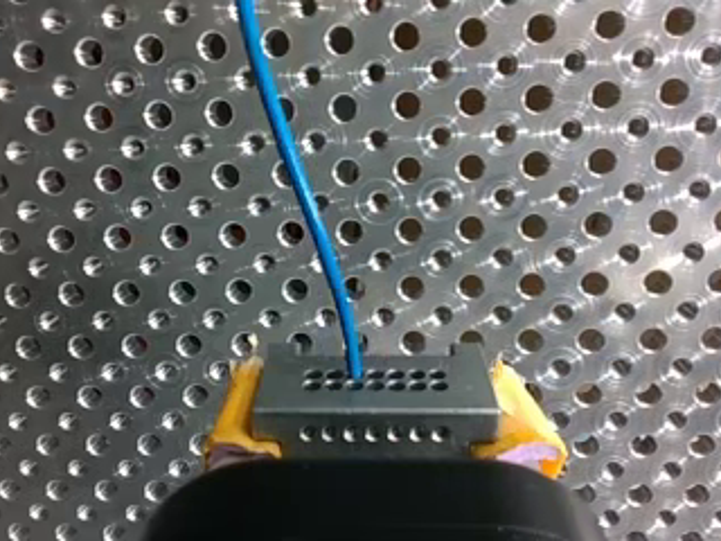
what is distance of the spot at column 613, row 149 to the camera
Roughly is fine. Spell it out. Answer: twenty-one centimetres
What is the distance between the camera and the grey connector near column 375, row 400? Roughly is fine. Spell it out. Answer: eleven centimetres
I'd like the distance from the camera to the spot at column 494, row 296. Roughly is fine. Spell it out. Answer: twenty-three centimetres
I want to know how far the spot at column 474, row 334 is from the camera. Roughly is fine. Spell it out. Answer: twenty-four centimetres
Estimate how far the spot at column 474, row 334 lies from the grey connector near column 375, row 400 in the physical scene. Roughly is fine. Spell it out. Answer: thirteen centimetres
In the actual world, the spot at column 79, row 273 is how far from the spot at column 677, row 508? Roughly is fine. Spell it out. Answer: twenty-three centimetres
